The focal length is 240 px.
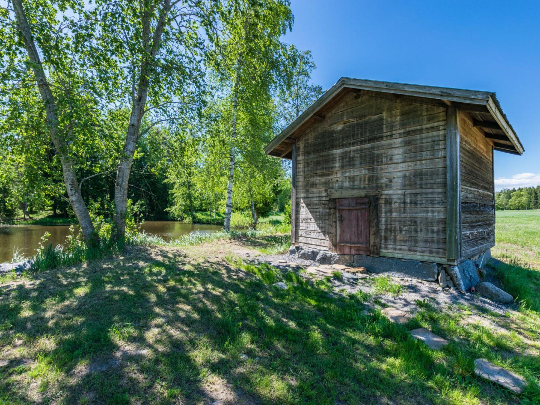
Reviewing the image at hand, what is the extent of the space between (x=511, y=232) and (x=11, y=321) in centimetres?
2531

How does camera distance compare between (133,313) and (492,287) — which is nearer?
(133,313)

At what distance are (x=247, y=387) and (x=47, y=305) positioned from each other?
356cm

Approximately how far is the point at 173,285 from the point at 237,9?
9.08 meters

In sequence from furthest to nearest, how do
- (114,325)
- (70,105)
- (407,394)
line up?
(70,105)
(114,325)
(407,394)

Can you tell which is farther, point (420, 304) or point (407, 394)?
point (420, 304)

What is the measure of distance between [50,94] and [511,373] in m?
10.6

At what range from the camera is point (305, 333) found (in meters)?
3.44

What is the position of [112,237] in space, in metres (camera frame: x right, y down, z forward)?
(-4.86, 1.07, 7.43)

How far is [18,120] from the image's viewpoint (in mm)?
6273

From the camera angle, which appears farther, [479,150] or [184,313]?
[479,150]

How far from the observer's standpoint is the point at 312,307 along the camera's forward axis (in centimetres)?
439

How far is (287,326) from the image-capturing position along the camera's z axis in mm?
3588

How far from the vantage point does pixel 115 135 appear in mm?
6984

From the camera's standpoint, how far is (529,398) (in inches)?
96.6

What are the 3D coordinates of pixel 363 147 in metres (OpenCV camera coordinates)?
(2.66, -1.56, 6.84)

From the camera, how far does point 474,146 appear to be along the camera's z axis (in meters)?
6.85

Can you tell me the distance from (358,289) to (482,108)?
4.75m

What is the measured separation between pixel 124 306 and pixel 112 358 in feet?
4.43

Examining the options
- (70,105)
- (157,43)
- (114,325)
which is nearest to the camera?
(114,325)

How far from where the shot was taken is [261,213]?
24.9 metres

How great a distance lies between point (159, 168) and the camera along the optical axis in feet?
29.4

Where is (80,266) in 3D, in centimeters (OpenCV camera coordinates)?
(-472, 159, 600)
